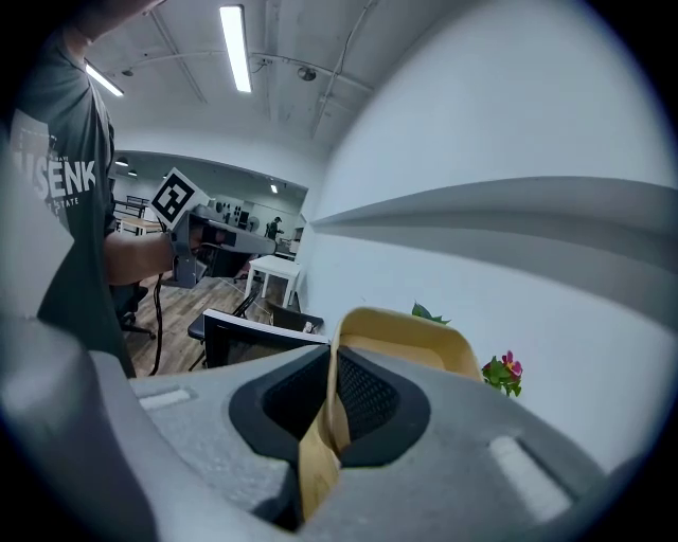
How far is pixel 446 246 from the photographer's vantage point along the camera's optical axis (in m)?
0.490

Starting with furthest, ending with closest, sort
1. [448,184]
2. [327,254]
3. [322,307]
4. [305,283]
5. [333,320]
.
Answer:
[305,283] → [327,254] → [322,307] → [333,320] → [448,184]

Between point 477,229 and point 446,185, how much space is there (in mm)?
171

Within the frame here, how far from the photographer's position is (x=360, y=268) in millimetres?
1031

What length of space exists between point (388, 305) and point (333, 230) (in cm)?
129.0

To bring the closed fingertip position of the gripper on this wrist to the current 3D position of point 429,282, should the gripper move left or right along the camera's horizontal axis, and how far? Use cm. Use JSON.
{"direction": "right", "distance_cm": 34.0}

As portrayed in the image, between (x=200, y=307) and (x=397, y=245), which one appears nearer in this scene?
(x=397, y=245)

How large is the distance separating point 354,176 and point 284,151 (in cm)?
221.1

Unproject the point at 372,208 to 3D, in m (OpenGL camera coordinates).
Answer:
(0.186, 0.326, -0.808)

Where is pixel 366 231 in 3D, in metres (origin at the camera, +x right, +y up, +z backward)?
(0.195, 0.261, -1.063)

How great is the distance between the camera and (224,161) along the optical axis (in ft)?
6.915

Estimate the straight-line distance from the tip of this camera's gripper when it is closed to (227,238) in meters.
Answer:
0.183

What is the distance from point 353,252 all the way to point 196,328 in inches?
50.60

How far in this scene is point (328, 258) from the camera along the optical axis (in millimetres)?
1717

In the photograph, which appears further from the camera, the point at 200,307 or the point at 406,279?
the point at 200,307

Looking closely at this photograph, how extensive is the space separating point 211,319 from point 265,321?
1797 millimetres

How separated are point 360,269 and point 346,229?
529 mm

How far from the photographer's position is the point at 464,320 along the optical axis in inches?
15.02

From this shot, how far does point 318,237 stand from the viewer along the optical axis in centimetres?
248.0

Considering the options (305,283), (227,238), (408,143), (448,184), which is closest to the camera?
(227,238)

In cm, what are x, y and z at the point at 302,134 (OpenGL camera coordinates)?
(-64.4, 249.9, -242.9)

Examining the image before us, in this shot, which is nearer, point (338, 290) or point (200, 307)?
point (338, 290)

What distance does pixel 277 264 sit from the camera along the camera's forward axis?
215.2 cm

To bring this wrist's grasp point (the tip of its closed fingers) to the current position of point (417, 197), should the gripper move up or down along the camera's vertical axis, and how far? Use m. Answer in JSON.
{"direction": "up", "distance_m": 0.299}

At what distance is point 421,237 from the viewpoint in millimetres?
607

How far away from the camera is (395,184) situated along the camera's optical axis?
0.581 meters

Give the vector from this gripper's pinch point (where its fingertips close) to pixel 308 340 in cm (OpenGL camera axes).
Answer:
(-6.9, -13.7, -30.2)
